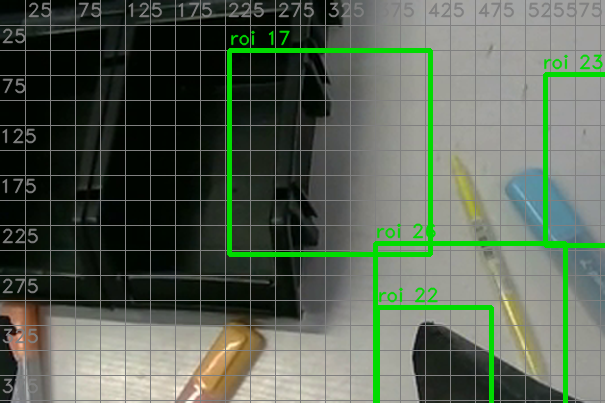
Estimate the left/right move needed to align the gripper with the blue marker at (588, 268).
right by 0.189 m
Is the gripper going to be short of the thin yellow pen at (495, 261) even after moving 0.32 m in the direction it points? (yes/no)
no
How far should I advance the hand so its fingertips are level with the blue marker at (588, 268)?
0.149 m
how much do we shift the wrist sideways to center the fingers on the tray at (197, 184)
left by 0.024 m
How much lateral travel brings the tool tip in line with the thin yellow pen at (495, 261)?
right by 0.148 m
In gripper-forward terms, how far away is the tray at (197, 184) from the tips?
0.254 m
